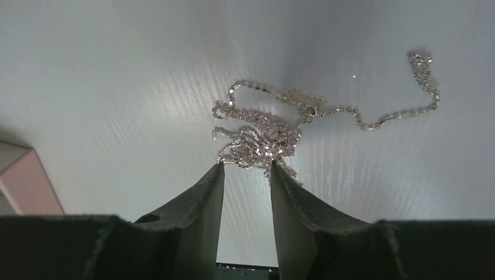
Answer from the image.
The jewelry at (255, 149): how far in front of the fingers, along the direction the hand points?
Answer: 1.8 centimetres
